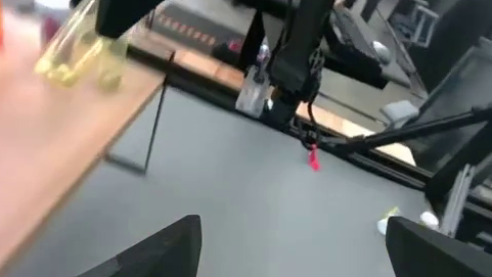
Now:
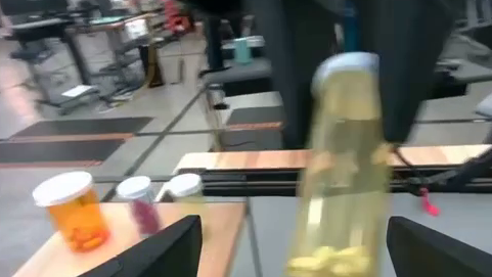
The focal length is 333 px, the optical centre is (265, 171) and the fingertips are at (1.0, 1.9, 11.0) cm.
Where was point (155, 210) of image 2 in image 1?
[70, 41]
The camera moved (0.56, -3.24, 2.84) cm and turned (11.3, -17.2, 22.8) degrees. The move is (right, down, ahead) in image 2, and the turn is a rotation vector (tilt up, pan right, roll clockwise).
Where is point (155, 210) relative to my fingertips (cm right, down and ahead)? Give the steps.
In image 1: (70, 41)
Lens distortion: small
With the camera's turn undone = (70, 41) rotated by (-11.3, 17.2, -22.8) degrees = (173, 175)
Parallax in y = 175 - 210 = -35 px
Pixels from centre = 175 - 171 = 4 px
Depth = (focal length * move down - pixels from centre * move ahead) / parallax = (333 * (-3.24) - 4 * 2.84) / (-35) = (-1078.92 - 11.36) / (-35) = -1090.28 / (-35) = 31.2 cm
Right of the camera = (x - centre x) * depth / focal length = (155 - 265) * 31.2 / 333 = -10.3 cm
Down from the camera = (y - centre y) * depth / focal length = (210 - 171) * 31.2 / 333 = 3.7 cm
From the fingertips = (right, down, depth) - fingertips = (-10.3, 3.7, 31.2) - (1.0, 1.9, 11.0) = (-11.3, 1.8, 20.2) cm
Between the fingers? no
